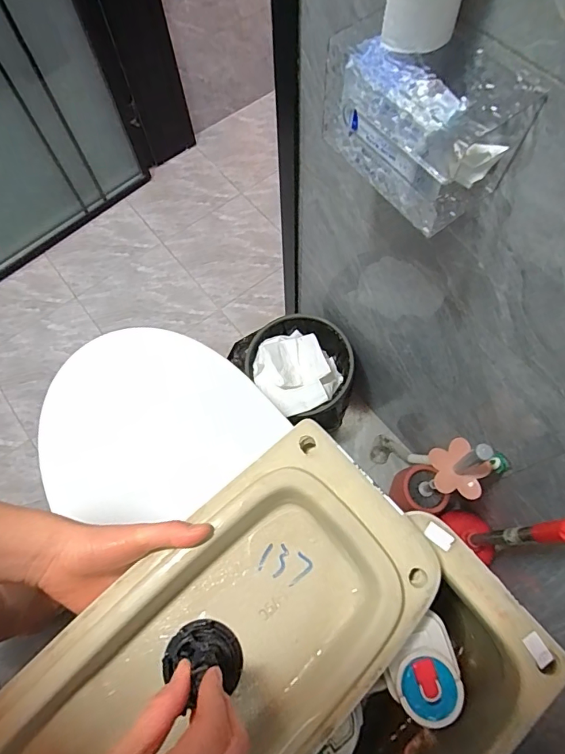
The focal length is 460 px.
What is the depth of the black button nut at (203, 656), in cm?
34.0
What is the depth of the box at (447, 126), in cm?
43.5
